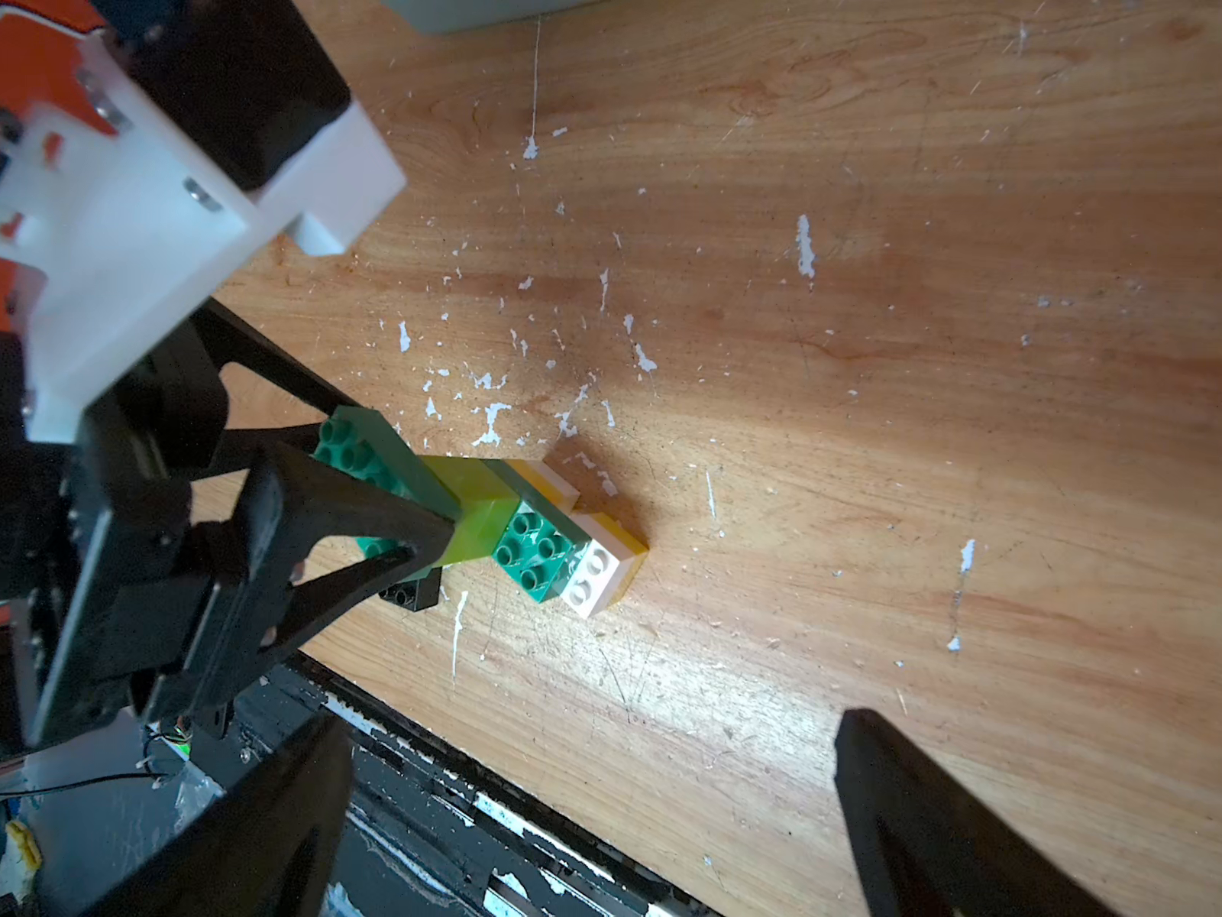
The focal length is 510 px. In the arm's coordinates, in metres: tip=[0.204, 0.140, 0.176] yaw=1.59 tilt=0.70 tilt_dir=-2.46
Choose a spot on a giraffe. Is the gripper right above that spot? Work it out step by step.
Giraffe: at (486, 507)
Where the gripper would land: (754, 589)
Error right in the picture ≈ -0.096 m
Error up in the picture ≈ 0.036 m
Picture right, in the arm's axes = (cos(yaw), sin(yaw)) = (cos(1.59), sin(1.59)) = (-0.019, 1.000)
Picture up, in the arm's axes = (-sin(yaw), cos(yaw)) = (-1.000, -0.019)
Move = error right * picture right + error up * picture up = -0.096 * (-0.019, 1.000) + 0.036 * (-1.000, -0.019) = (-0.034, -0.097) m
Target = tip + move = (0.204, 0.140) + (-0.034, -0.097) = (0.170, 0.043) m
Distance to move = sqrt((-0.034)^2 + (-0.097)^2) = 0.103 m
Lined up (within 0.02 m)? 0.103 >= 0.02, so no
